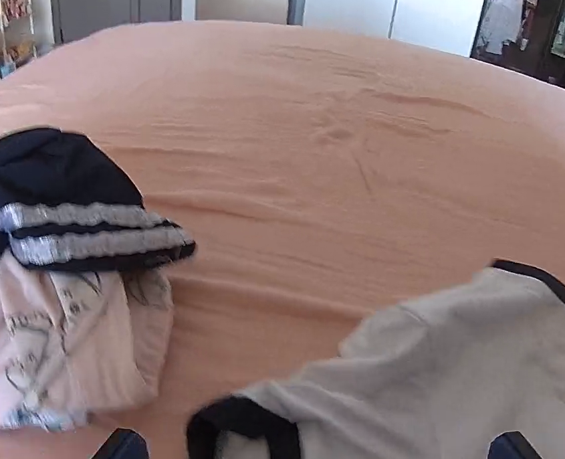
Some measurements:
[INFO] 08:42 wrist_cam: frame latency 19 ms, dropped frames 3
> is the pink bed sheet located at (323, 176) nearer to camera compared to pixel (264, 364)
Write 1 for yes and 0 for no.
0
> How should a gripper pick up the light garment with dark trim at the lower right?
Pinch a fold of the cloth gently and lift slowly so the fabric isn't pulled out of shape.
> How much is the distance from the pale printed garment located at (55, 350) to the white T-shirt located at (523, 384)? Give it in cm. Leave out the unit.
23.4
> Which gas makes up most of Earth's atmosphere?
Nitrogen
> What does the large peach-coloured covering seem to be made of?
Soft woven or knit fabric
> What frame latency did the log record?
19 ms
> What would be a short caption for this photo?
Clothes lying on a peach sheet
